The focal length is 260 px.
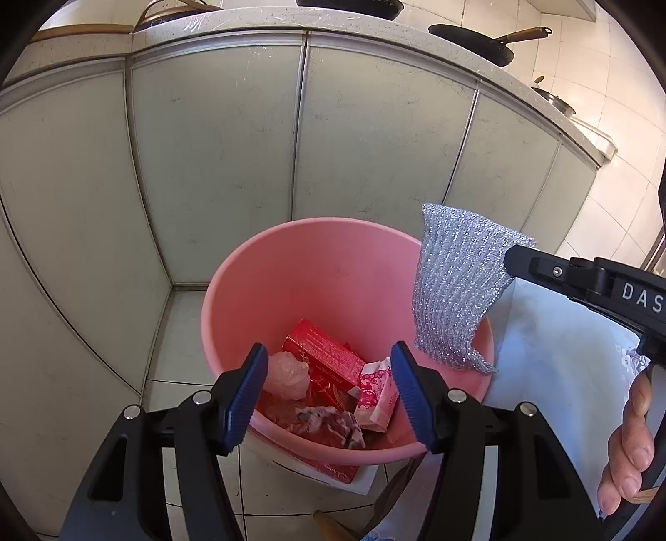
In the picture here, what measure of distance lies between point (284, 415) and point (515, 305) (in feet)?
0.896

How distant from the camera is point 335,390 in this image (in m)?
0.301

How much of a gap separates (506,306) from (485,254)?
0.382 ft

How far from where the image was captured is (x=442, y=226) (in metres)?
0.169

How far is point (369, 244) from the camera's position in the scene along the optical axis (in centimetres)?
27.2

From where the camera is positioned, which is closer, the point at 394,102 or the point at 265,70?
the point at 265,70

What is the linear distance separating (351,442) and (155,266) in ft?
2.147

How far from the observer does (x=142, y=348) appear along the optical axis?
0.500 metres

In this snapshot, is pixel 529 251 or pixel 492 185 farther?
pixel 492 185

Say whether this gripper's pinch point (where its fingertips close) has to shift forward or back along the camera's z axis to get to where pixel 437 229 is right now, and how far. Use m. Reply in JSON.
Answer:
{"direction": "forward", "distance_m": 0.042}

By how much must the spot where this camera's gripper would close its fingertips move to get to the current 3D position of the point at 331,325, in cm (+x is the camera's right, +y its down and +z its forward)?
(0.0, 2.3, 21.9)

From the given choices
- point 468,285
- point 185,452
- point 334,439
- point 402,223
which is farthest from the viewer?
point 402,223

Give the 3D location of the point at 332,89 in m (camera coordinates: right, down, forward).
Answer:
(0.003, -0.379, 0.399)

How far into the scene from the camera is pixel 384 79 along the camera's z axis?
390 mm

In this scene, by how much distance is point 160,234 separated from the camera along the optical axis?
0.567 meters

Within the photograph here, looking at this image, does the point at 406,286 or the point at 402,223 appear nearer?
the point at 406,286

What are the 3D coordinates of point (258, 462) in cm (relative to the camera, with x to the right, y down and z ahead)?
(-16.2, 40.0, 45.2)

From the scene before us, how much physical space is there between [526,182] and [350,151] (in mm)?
576

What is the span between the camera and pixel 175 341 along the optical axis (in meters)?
0.621

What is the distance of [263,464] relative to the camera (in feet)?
1.481

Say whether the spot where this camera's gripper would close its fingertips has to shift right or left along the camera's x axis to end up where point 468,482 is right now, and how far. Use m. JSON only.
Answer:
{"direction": "right", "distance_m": 0.033}

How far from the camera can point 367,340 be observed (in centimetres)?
34.5

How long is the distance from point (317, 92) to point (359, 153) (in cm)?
16.7

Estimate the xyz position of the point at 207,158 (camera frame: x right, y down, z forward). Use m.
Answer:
(-0.266, -0.268, 0.461)

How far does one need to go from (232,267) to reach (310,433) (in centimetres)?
17.3

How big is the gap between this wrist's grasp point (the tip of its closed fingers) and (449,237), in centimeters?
11.1

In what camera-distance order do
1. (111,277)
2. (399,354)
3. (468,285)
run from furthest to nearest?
(111,277) > (468,285) > (399,354)
